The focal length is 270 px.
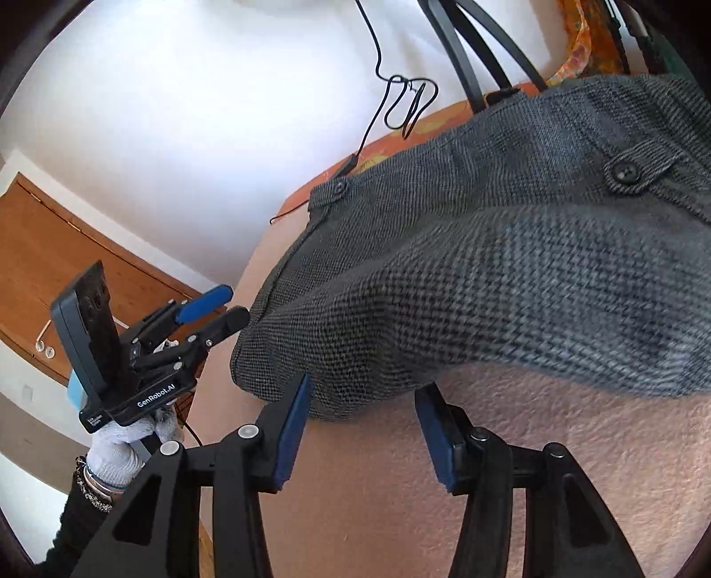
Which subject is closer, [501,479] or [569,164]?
[501,479]

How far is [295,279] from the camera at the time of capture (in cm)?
23.8

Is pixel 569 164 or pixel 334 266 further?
pixel 334 266

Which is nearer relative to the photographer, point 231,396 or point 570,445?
point 570,445

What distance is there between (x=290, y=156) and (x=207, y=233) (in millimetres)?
585

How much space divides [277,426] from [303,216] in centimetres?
33.7

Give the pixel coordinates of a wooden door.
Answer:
[66,248]

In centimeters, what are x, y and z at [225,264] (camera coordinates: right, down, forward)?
(-60.9, -19.8, 114.0)

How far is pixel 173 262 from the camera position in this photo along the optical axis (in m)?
1.324

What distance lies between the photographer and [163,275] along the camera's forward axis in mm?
1286

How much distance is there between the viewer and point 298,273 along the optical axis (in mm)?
240

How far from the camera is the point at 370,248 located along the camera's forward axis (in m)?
0.200

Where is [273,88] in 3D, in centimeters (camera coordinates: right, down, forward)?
(-13.6, -35.3, 32.2)

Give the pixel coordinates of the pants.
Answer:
[488, 274]

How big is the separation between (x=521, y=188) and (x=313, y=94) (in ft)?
1.229

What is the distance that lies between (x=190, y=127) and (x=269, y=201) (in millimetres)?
284

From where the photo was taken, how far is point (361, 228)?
22.1cm

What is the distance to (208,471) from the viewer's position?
6.0 cm

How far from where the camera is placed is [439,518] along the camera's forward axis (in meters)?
0.104
